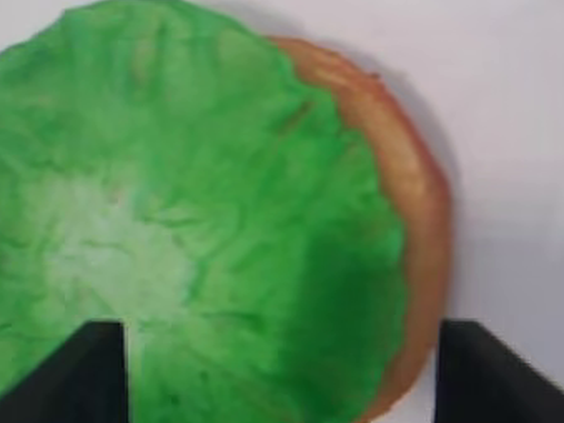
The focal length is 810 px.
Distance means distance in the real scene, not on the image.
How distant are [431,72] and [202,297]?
7.1 cm

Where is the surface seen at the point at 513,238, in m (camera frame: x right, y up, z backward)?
(0.051, -0.006, -0.178)

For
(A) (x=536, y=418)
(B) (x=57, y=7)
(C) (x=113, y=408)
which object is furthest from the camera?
(B) (x=57, y=7)

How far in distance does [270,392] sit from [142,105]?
0.068 m

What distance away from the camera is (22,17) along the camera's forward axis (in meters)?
0.214

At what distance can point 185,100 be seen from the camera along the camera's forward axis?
17.4 cm

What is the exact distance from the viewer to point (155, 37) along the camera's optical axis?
0.175 meters

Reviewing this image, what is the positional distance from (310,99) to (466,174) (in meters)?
0.041

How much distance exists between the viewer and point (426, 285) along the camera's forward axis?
173 mm

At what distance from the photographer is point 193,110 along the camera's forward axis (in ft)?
0.569

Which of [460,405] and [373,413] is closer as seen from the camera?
[460,405]

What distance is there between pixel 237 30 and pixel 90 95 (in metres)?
0.037

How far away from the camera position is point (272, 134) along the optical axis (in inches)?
6.60

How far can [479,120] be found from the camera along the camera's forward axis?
17.7cm

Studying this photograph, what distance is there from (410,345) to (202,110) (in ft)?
0.221

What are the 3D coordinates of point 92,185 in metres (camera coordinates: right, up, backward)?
(-0.043, 0.006, -0.184)

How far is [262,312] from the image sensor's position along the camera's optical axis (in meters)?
0.174

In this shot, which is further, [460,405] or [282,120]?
[282,120]

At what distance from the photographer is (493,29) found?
17.3 cm

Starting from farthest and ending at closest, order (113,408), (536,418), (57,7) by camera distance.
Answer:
(57,7) → (113,408) → (536,418)

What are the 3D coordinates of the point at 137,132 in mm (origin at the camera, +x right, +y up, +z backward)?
(-32, 17, -179)

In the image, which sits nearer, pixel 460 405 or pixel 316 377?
pixel 460 405

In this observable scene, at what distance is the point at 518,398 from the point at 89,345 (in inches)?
2.16
